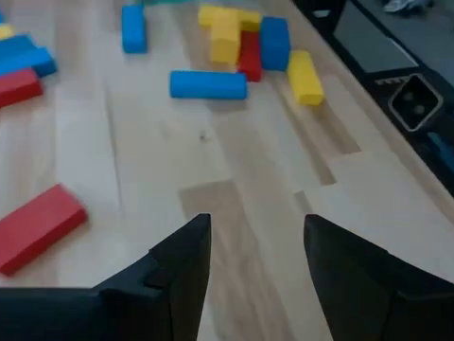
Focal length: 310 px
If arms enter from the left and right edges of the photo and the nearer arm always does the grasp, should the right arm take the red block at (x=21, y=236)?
no
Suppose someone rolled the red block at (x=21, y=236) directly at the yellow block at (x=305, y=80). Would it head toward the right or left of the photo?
right
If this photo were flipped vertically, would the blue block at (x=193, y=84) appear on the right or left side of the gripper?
left
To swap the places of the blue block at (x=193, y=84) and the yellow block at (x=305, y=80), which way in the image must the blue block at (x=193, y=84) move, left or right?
right
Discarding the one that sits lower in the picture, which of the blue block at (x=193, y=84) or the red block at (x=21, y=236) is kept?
the blue block
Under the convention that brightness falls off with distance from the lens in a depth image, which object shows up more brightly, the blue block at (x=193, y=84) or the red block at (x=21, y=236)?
the red block
